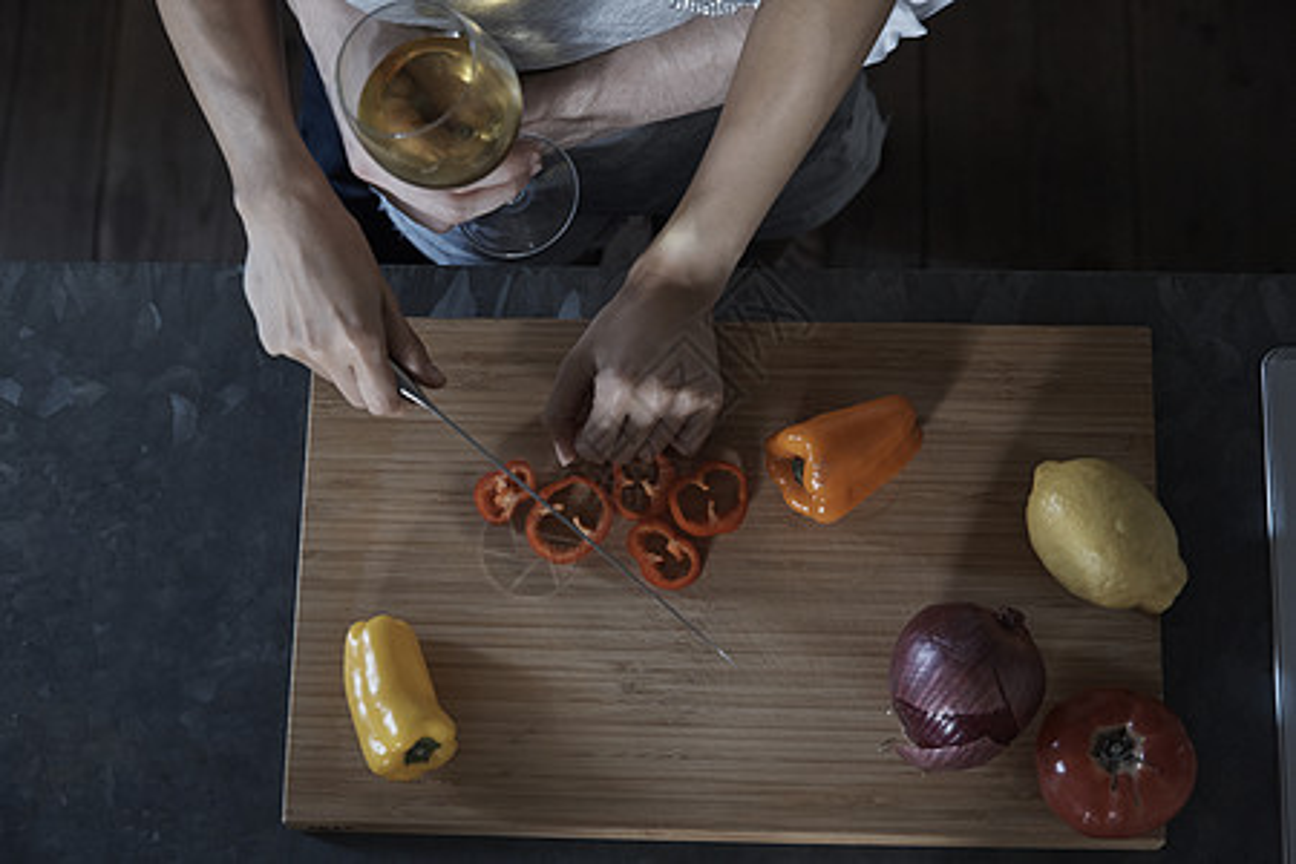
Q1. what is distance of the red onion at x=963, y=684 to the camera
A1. Approximately 87.7 centimeters

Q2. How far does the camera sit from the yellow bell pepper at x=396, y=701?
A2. Approximately 90.2 centimeters

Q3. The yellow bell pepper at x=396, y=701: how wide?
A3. Approximately 4.2 centimeters

